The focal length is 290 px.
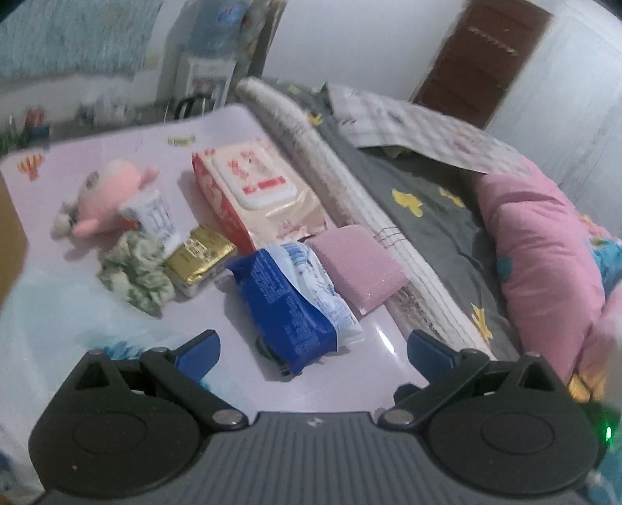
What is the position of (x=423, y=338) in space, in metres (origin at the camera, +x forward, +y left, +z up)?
(0.115, -0.047, -0.031)

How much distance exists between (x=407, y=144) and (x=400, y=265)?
0.315 m

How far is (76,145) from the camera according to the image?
351 mm

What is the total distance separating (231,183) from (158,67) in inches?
59.87

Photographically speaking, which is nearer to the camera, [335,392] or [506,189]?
[335,392]

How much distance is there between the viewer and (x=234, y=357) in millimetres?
257

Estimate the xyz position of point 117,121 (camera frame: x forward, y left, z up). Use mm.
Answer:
(1103, 1008, 748)

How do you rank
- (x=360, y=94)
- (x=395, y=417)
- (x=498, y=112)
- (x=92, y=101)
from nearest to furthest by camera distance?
(x=395, y=417)
(x=360, y=94)
(x=92, y=101)
(x=498, y=112)

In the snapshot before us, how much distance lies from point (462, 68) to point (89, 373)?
2888 millimetres

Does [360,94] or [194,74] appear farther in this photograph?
[194,74]

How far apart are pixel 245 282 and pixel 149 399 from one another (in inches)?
8.67

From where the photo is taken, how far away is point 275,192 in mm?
336

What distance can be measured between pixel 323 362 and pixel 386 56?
2422 millimetres

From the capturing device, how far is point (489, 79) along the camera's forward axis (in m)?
1.739

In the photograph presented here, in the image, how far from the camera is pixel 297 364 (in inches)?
9.95

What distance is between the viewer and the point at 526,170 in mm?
731

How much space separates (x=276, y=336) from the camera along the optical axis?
0.257 meters

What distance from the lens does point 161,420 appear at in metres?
0.054

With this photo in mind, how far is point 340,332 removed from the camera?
269mm

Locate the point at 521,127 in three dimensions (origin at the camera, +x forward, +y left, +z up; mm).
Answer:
(1734, -1703, 1147)

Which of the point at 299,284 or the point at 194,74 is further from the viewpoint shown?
the point at 194,74

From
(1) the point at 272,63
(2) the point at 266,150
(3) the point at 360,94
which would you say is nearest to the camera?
(2) the point at 266,150

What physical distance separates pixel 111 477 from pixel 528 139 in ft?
8.811
